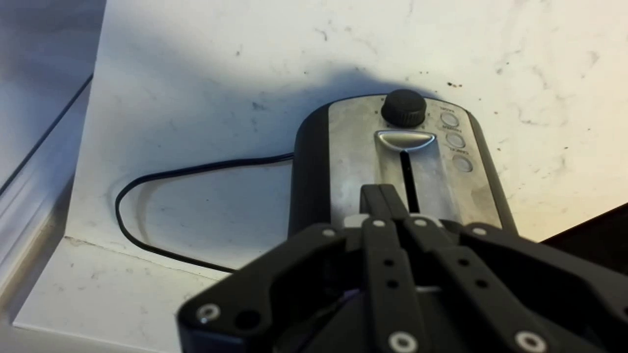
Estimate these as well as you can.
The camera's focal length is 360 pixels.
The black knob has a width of 27 millimeters.
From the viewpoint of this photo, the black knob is 229 millimeters away.
